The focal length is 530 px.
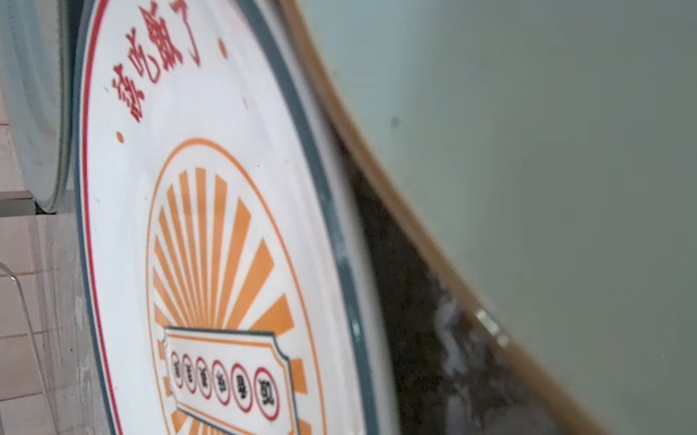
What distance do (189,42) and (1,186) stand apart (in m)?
0.494

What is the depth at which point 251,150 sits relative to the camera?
109 millimetres

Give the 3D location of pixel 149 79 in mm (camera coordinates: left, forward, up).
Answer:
(49, 140, 31)

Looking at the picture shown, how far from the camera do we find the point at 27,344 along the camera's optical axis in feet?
1.888

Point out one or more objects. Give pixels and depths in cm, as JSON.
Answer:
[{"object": "sunburst plate", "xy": [217, 334], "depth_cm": 13.4}]

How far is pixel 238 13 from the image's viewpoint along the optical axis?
9.2 centimetres

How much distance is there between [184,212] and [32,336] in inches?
21.24

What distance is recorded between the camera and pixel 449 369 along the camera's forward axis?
75 mm

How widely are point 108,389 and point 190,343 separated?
0.078m

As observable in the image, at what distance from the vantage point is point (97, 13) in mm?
147

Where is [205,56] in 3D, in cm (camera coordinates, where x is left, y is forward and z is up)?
(2.9, 11.6, 3.0)

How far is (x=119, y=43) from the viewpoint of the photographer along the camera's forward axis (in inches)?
5.73

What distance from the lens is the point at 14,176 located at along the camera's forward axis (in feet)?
1.707

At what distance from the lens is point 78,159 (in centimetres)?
19.0
